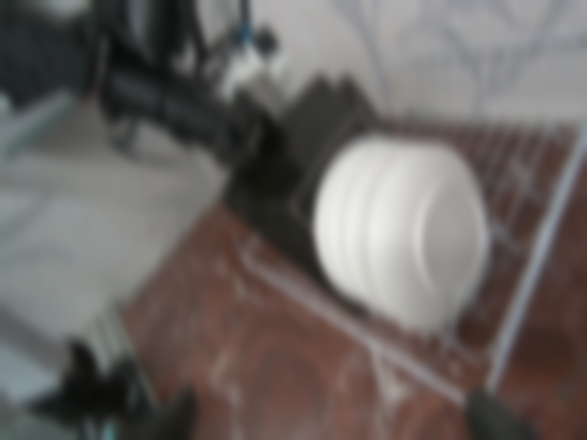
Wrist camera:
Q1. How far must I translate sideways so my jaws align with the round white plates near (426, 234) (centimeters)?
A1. Maybe 10.4cm to the right.

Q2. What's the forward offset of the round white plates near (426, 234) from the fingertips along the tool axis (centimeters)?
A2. 18.5cm or so.

